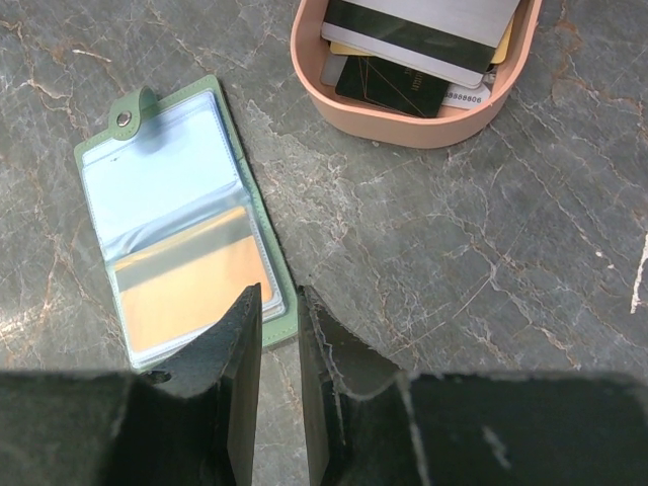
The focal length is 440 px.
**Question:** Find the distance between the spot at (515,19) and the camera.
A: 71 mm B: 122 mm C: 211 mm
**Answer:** C

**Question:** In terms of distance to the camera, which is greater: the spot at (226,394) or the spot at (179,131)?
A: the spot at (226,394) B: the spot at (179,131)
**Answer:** B

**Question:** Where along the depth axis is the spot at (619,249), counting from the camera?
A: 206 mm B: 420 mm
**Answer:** A

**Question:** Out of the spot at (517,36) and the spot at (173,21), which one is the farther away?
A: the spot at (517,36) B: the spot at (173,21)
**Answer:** B

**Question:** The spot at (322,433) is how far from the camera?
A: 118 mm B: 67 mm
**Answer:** B

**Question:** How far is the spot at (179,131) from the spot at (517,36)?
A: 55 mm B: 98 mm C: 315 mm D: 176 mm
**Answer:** D

